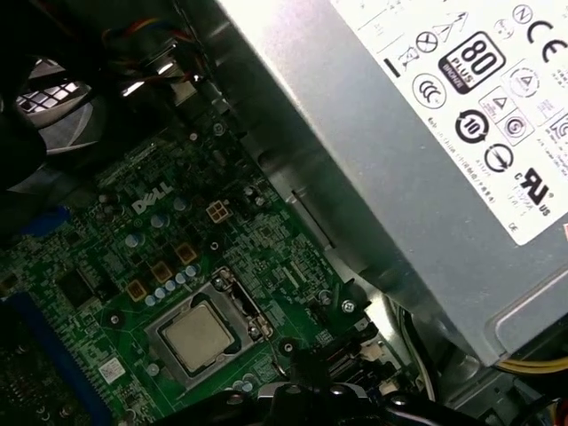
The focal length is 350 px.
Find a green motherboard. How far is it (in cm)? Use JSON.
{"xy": [186, 224], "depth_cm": 21.3}
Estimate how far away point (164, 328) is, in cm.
20.7
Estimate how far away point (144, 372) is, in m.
0.211
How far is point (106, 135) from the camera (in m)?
0.151
